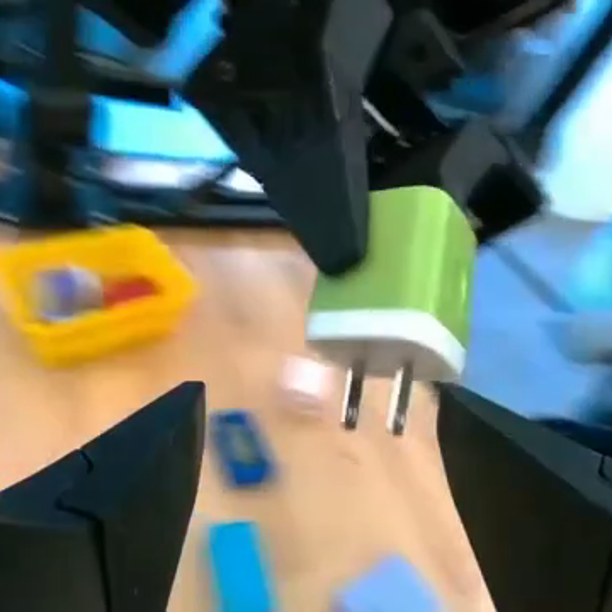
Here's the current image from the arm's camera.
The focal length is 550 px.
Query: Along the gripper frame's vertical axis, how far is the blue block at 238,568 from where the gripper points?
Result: down 8.9 inches
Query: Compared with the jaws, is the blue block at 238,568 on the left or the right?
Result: left
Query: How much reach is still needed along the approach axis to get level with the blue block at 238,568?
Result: 7.3 inches
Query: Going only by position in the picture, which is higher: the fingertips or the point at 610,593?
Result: the fingertips
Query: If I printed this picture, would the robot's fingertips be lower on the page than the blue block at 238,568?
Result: no
